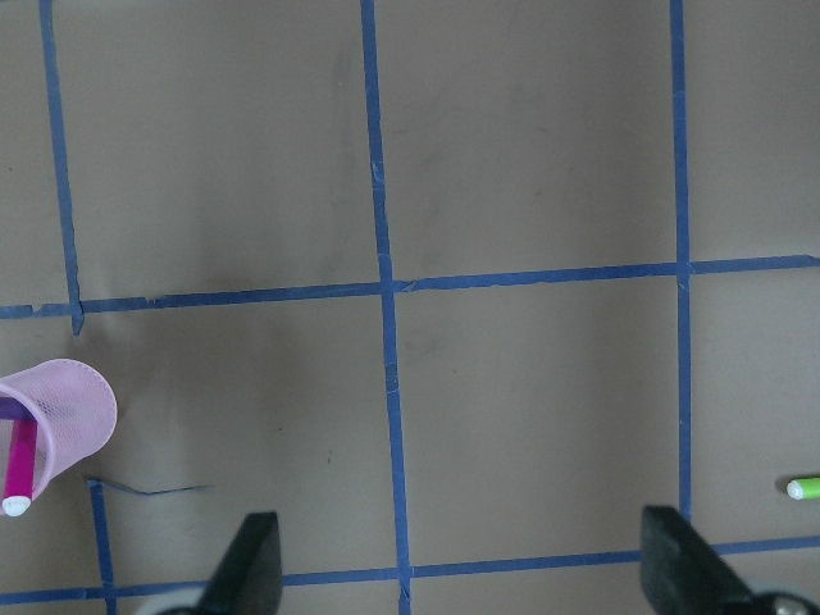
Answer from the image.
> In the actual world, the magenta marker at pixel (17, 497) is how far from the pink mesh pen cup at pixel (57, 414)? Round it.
2 inches.
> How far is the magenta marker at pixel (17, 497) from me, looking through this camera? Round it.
15 inches.
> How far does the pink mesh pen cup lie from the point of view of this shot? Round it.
16 inches.
